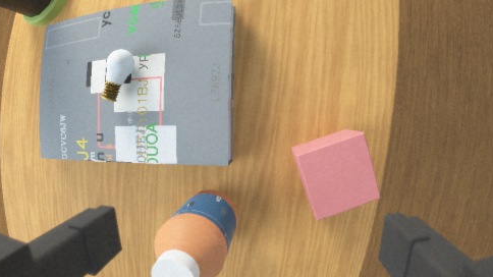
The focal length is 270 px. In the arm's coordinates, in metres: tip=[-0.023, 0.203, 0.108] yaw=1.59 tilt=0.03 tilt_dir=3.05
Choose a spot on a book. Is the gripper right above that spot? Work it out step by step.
Book: pixel (156, 92)
Going straight down, the gripper lands at: (261, 164)
Gap right in the image ≈ -0.098 m
Gap up in the image ≈ 0.069 m
Image right, in the arm's axes = (cos(yaw), sin(yaw)) = (cos(1.59), sin(1.59)) = (-0.019, 1.000)
Image up, in the arm's axes = (-sin(yaw), cos(yaw)) = (-1.000, -0.019)
Move = gap right · image right + gap up · image up = -0.098 · (-0.019, 1.000) + 0.069 · (-1.000, -0.019) = (-0.067, -0.099) m
Target = tip + move = (-0.023, 0.203) + (-0.067, -0.099) = (-0.090, 0.104) m
Distance to move = √((-0.067)² + (-0.099)²) = 0.120 m
Lined up (within 0.02 m)? 0.120 ≥ 0.02, so no
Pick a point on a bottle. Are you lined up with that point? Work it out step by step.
Bottle: pixel (194, 242)
Going straight down, the gripper lands at: (261, 164)
Gap right in the image ≈ -0.043 m
Gap up in the image ≈ -0.039 m
Image right, in the arm's axes = (cos(yaw), sin(yaw)) = (cos(1.59), sin(1.59)) = (-0.019, 1.000)
Image up, in the arm's axes = (-sin(yaw), cos(yaw)) = (-1.000, -0.019)
Move = gap right · image right + gap up · image up = -0.043 · (-0.019, 1.000) + (-0.039) · (-1.000, -0.019) = (0.040, -0.042) m
Target = tip + move = (-0.023, 0.203) + (0.040, -0.042) = (0.017, 0.161) m
Distance to move = √(0.040² + (-0.042)²) = 0.058 m
Lined up (within 0.02 m)? 0.058 ≥ 0.02, so no
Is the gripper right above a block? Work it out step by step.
Block: pixel (336, 172)
Going straight down, the gripper lands at: (261, 164)
Gap right in the image ≈ 0.061 m
Gap up in the image ≈ 0.003 m
Image right, in the arm's axes = (cos(yaw), sin(yaw)) = (cos(1.59), sin(1.59)) = (-0.019, 1.000)
Image up, in the arm's axes = (-sin(yaw), cos(yaw)) = (-1.000, -0.019)
Move = gap right · image right + gap up · image up = 0.061 · (-0.019, 1.000) + 0.003 · (-1.000, -0.019) = (-0.004, 0.061) m
Target = tip + move = (-0.023, 0.203) + (-0.004, 0.061) = (-0.027, 0.264) m
Distance to move = √((-0.004)² + 0.061²) = 0.061 m
Lined up (within 0.02 m)? 0.061 ≥ 0.02, so no
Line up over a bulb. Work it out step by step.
Bulb: pixel (117, 73)
Going straight down, the gripper lands at: (261, 164)
Gap right in the image ≈ -0.127 m
Gap up in the image ≈ 0.085 m
Image right, in the arm's axes = (cos(yaw), sin(yaw)) = (cos(1.59), sin(1.59)) = (-0.019, 1.000)
Image up, in the arm's axes = (-sin(yaw), cos(yaw)) = (-1.000, -0.019)
Move = gap right · image right + gap up · image up = -0.127 · (-0.019, 1.000) + 0.085 · (-1.000, -0.019) = (-0.083, -0.129) m
Target = tip + move = (-0.023, 0.203) + (-0.083, -0.129) = (-0.106, 0.074) m
Distance to move = √((-0.083)² + (-0.129)²) = 0.153 m
Already lined up (within 0.02 m)? 0.153 ≥ 0.02, so no
